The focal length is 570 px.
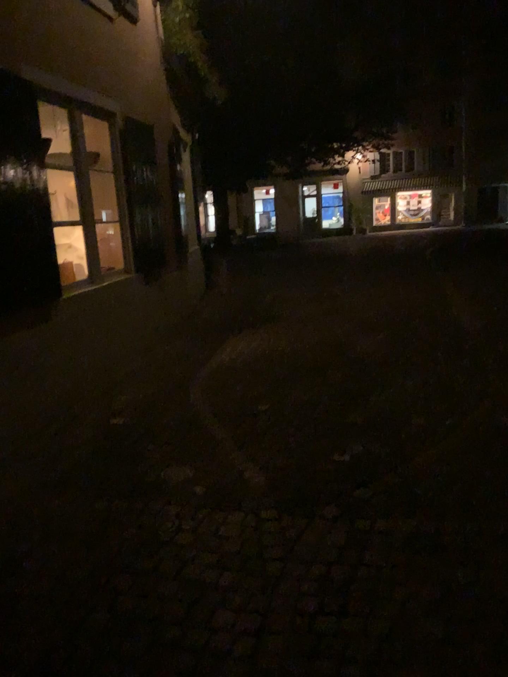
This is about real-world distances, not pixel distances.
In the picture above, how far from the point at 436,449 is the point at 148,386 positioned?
2.34 m

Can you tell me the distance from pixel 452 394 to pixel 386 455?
1.10 m

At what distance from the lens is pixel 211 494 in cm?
291

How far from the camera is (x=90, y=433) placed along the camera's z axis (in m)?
3.71

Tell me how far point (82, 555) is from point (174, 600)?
0.53 m

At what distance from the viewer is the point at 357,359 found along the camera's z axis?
16.3 ft

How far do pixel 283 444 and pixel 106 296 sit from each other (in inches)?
88.0

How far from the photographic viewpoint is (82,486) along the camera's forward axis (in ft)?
9.91

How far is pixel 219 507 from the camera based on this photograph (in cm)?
278

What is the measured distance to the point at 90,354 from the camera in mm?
4535

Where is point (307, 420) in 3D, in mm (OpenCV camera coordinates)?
(362, 599, 3781)

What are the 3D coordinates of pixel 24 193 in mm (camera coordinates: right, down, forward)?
(-1450, -874, 3578)

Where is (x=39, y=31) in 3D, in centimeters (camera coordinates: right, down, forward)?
(-146, -205, 388)

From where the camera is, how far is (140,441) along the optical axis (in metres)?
3.57

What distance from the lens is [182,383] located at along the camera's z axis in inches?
183

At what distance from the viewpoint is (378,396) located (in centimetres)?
409
